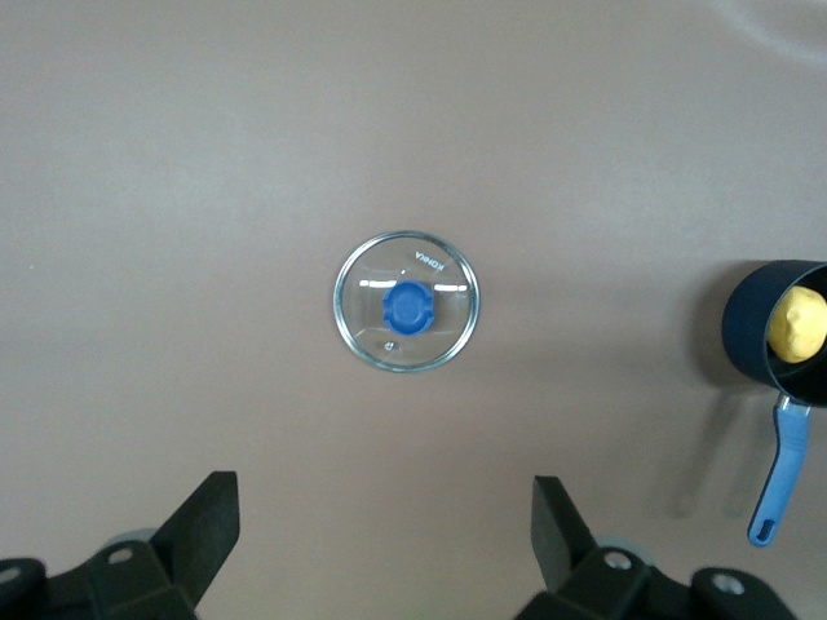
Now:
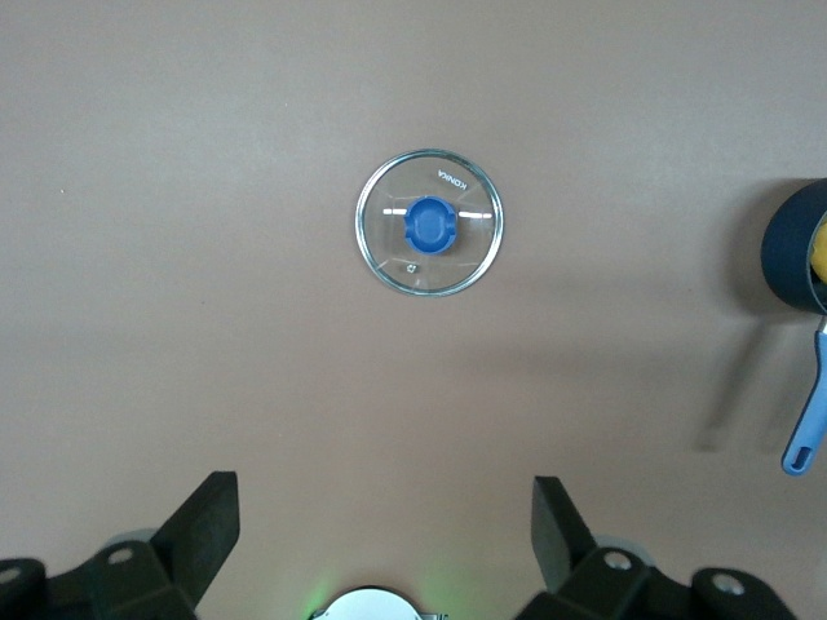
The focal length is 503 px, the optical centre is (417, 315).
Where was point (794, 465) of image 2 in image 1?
[758, 537]
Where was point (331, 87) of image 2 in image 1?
[311, 169]
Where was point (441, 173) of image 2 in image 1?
[418, 254]
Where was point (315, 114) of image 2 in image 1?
[295, 195]
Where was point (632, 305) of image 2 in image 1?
[603, 378]
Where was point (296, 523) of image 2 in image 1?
[271, 600]
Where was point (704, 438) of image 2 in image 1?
[674, 504]
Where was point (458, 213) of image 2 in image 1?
[434, 290]
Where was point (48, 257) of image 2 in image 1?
[15, 333]
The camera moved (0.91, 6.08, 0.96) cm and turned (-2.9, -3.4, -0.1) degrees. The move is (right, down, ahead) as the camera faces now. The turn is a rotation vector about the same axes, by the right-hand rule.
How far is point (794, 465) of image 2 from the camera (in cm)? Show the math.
Match in image 1: (758, 537)
Lens distortion: small
With the camera's turn undone = (758, 537) rotated by (2.9, 3.4, 0.1) degrees = (795, 517)
Disparity in y = 517 − 465 = 52 px
Pixels from centre = 517 − 315 = 202 px
Depth = (focal length × move down − pixels from centre × move ahead) ÷ disparity = (503 × 6.08 − 202 × 0.96) ÷ 52 = (3058.24 − 193.92) ÷ 52 = 2864.32 ÷ 52 = 55.1 cm
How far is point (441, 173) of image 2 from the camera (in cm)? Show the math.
Match in image 1: (418, 254)
Lens distortion: small
With the camera's turn undone = (418, 254) rotated by (2.9, 3.4, 0.1) degrees = (448, 228)
Disparity in y = 228 − 173 = 55 px
Pixels from centre = 228 − 315 = -87 px
Depth = (focal length × move down − pixels from centre × move ahead) ÷ disparity = (503 × 6.08 − (-87) × 0.96) ÷ 55 = (3058.24 − (-83.52)) ÷ 55 = 3141.76 ÷ 55 = 57.1 cm
